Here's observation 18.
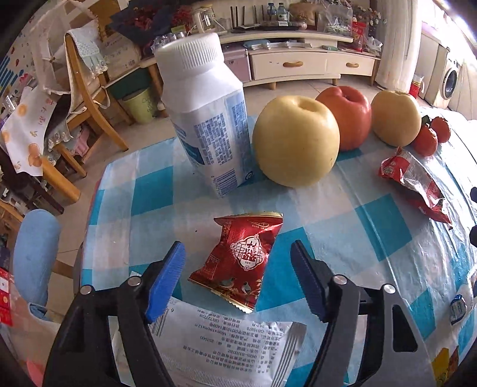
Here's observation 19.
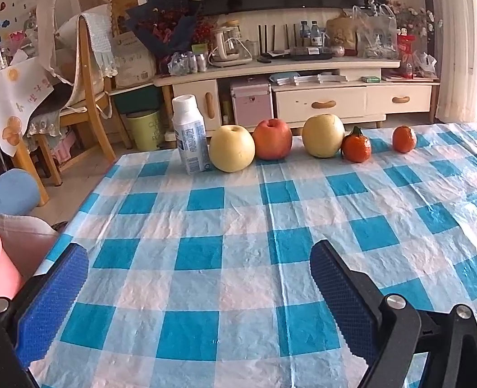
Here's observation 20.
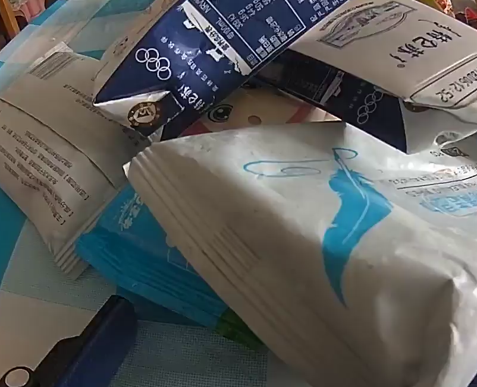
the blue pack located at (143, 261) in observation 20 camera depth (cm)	11
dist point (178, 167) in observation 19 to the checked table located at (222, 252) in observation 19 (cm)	24
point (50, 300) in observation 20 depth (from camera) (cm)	12
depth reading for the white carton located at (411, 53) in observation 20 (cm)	9
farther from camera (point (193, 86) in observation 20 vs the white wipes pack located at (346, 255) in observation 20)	point (193, 86) in observation 20
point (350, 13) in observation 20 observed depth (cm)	11
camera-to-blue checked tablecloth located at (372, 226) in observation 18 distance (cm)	13
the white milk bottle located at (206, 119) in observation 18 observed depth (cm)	10
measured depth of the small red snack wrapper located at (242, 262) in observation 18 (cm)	12
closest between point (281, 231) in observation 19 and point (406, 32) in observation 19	point (281, 231) in observation 19
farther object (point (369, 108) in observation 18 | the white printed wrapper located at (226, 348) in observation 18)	point (369, 108) in observation 18
